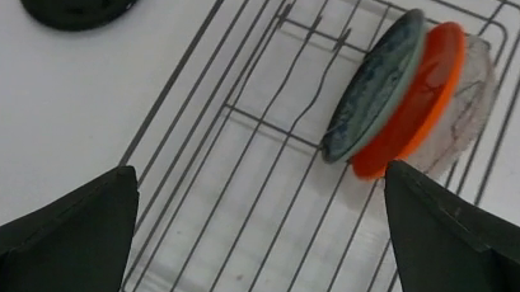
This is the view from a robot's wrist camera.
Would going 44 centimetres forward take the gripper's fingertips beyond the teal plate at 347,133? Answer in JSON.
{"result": true}
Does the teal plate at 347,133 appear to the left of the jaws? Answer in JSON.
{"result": false}
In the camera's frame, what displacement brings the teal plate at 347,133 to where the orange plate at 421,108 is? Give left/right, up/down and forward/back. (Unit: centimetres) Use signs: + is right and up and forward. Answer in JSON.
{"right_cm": 4.5, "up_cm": 2.2, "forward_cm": -6.2}
